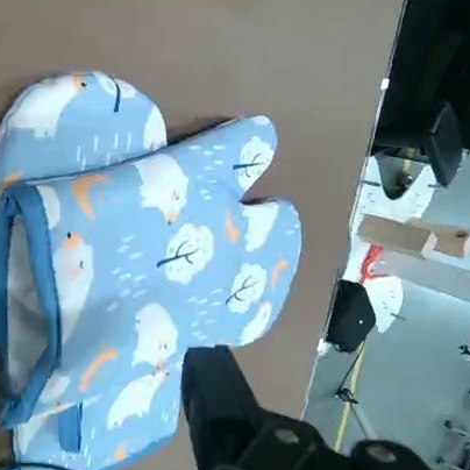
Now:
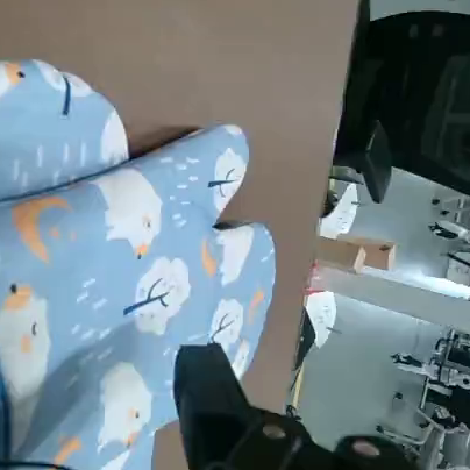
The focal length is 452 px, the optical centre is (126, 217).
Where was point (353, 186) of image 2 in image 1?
[428, 168]
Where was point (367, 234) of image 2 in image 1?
[443, 219]
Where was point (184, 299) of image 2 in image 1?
[208, 259]
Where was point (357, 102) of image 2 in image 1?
[433, 80]
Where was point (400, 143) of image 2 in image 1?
out of view
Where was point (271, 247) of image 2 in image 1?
[297, 221]
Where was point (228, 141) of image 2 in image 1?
[255, 130]
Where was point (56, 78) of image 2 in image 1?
[109, 85]
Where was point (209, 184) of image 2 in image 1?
[234, 166]
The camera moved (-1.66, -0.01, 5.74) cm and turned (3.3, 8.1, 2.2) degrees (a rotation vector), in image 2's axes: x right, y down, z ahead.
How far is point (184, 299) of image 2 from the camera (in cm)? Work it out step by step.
Same point in image 1: (208, 259)
Lens distortion: small
Without the rotation = (208, 259) rotated by (-3.3, -8.1, -2.2) degrees = (146, 283)
Disparity in x = 146 - 184 = -38 px
Pixels from centre = 146 - 126 = 20 px
Depth = (focal length × move right - pixels from centre × move ahead) / disparity = (452 × (-1.66) - 20 × 5.74) / (-38) = (-750.32 - 114.8) / (-38) = -865.12 / (-38) = 22.8 cm
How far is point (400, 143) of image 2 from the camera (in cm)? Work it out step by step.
Same point in image 1: out of view, so can't triangulate
Estimated depth ≈ 107.6 cm
